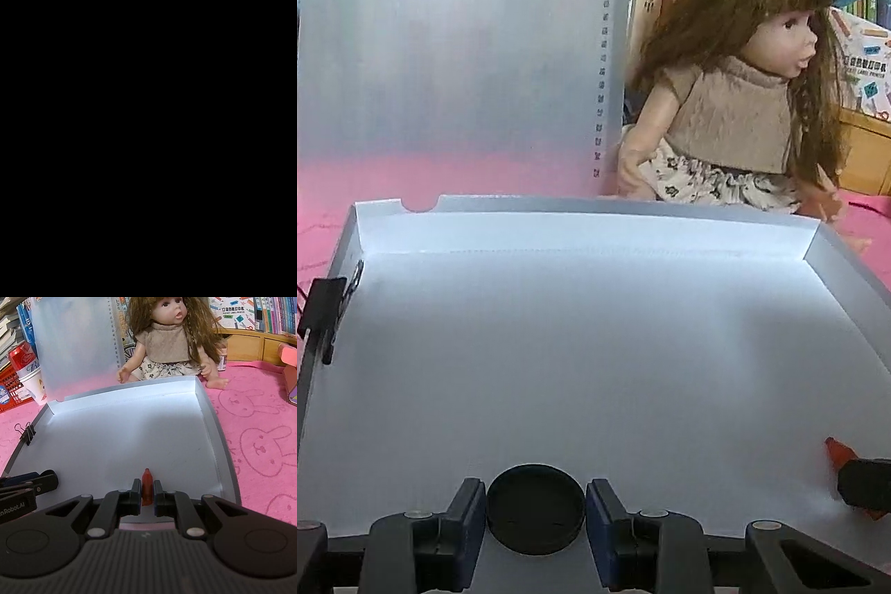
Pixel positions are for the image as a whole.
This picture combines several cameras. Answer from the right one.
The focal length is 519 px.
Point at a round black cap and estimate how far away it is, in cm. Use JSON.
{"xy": [537, 511], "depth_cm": 16.2}
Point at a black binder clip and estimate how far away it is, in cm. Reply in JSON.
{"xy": [323, 309], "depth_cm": 19.0}
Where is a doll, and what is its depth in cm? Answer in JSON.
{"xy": [737, 90], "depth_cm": 30.1}
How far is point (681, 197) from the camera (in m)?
0.357
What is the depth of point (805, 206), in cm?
33.1
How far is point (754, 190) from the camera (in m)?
0.351
